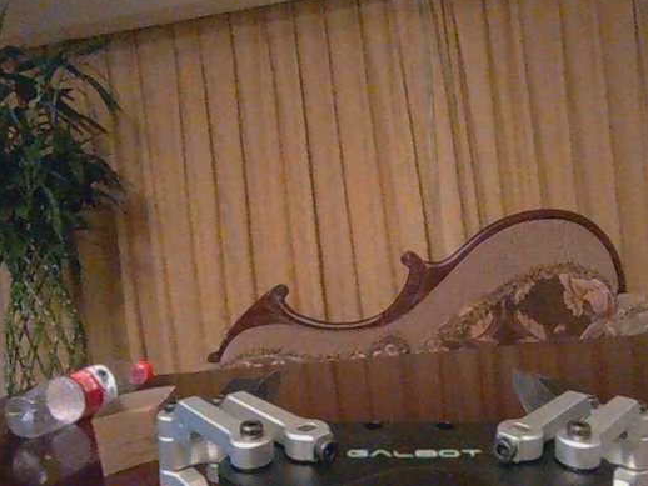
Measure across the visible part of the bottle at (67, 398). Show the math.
True span ≈ 20.2 cm
Edges: (8, 422), (151, 365)
Apparent span = √((151 − 8)² + (422 − 365)²) = 154 px
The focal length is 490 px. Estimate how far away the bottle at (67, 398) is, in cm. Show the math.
Distance = focal length × true span / apparent span = 490 × 20.2 / 154 = 64.3 cm
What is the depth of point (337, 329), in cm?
201.4
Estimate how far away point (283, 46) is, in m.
2.552
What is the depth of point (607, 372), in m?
0.591
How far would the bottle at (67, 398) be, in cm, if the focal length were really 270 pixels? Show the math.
Distance = focal length × true span / apparent span = 270 × 20.2 / 154 = 35.4 cm
